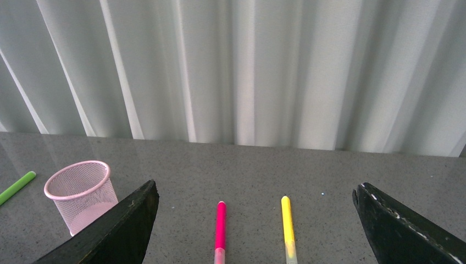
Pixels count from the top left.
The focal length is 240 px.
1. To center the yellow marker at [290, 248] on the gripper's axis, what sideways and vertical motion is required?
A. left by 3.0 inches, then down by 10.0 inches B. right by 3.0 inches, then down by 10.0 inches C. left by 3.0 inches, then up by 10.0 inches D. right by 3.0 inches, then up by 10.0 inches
B. right by 3.0 inches, then down by 10.0 inches
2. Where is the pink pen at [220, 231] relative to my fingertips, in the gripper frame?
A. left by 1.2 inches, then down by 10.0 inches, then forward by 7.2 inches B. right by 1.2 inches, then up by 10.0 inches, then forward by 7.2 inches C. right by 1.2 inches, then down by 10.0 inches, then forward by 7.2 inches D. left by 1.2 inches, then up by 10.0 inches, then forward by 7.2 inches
A. left by 1.2 inches, then down by 10.0 inches, then forward by 7.2 inches
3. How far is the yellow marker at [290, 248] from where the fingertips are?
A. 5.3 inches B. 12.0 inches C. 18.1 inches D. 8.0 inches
B. 12.0 inches
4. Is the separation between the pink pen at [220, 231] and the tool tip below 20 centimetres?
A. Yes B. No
B. No
